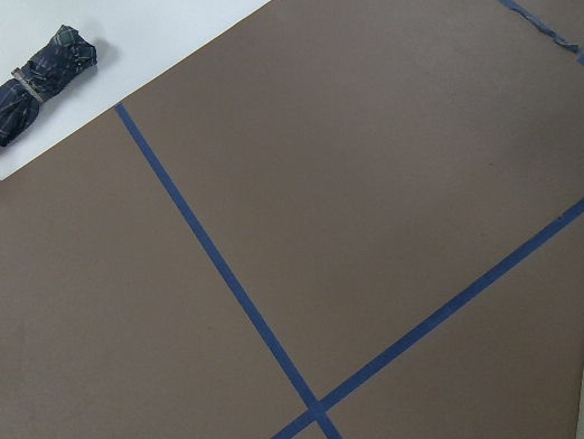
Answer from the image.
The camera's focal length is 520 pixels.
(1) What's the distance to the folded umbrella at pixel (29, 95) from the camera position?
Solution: 0.735 m
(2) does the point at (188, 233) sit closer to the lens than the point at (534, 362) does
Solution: no
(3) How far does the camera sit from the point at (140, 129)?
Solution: 0.579 m
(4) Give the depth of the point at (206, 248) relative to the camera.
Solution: 0.506 m
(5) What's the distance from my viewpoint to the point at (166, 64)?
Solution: 0.747 m
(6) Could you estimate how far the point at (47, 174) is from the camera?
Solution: 0.581 m
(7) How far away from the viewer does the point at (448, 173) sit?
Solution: 0.483 m
